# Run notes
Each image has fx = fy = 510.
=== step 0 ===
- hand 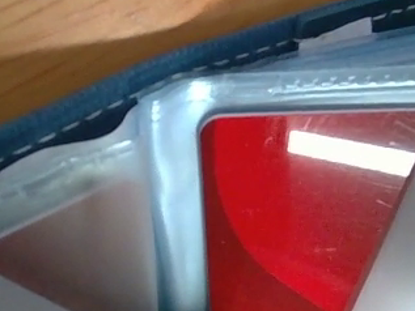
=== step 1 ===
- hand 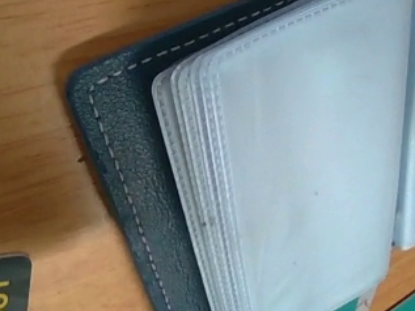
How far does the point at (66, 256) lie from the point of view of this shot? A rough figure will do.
4 inches
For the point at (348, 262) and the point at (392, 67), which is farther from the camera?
The point at (348, 262)
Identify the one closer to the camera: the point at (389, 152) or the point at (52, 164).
The point at (52, 164)
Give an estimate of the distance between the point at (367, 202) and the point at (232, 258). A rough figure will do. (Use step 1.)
2 inches
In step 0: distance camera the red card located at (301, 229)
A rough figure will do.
3 inches
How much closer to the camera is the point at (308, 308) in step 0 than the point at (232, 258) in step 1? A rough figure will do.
1 inch
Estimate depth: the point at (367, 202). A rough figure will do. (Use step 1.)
5 inches
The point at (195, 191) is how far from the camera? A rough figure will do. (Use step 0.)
3 inches
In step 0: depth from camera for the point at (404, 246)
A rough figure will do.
3 inches
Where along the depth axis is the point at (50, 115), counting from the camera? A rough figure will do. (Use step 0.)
2 inches
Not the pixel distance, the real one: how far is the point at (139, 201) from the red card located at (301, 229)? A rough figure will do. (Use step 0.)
1 inch
